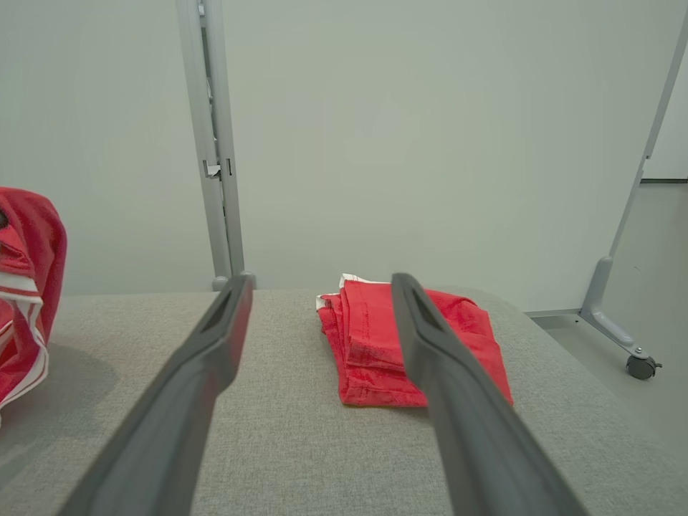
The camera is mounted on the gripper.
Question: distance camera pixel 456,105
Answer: 74.3 centimeters.

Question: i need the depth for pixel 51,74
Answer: 56.9 centimeters.

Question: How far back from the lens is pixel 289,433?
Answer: 26.8 centimeters.

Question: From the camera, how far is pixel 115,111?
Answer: 61.4 centimeters.

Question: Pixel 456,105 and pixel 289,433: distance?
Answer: 70.9 centimeters.

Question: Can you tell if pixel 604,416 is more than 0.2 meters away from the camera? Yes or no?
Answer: Yes.

